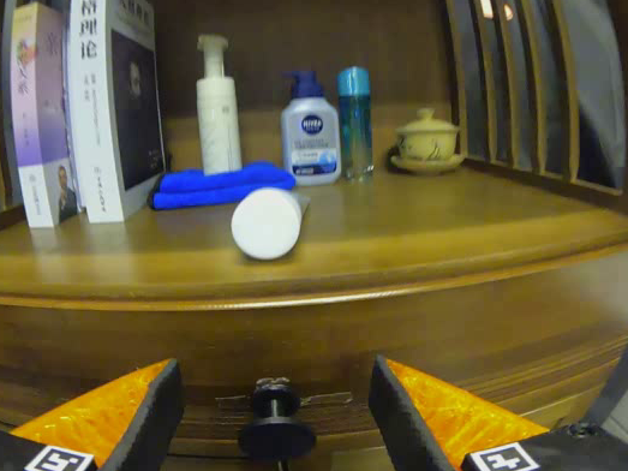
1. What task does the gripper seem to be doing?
It seems to be reaching for the dark round knob to open or close the drawer.
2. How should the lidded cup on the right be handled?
Gently, keeping it upright and its lid steady.
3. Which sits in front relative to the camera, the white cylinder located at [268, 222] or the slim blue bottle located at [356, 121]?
the white cylinder
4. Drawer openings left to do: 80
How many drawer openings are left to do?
There are 80 drawer openings left to do.
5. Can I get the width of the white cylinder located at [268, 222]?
37 millimetres
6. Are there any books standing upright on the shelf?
Yes, there are books standing upright on the left side.
